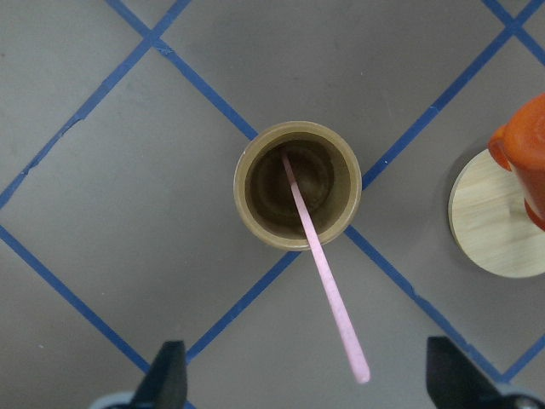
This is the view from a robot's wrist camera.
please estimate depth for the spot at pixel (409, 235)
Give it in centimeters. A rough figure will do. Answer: Depth: 38 cm.
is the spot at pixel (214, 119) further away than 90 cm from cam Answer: no
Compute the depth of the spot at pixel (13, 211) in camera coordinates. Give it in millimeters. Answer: Somewhere near 383 mm.
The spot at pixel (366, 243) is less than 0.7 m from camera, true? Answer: yes
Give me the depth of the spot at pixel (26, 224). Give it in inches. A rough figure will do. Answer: That's 15 in.
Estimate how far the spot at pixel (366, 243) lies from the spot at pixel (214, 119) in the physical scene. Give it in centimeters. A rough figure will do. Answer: It's about 19 cm.
